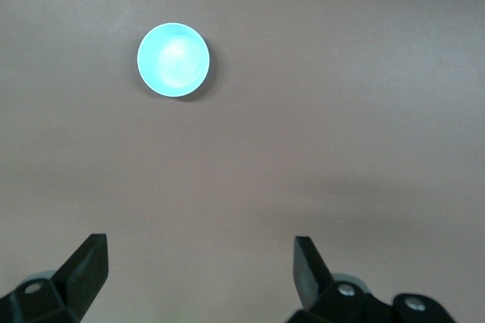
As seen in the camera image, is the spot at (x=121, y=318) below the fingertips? Yes.
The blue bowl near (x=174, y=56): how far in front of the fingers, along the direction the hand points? Around 41.1 cm.
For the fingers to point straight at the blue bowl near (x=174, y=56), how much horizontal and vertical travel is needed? Left by 7.3 cm, then up by 13.8 cm.
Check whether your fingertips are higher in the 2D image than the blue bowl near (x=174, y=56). No.
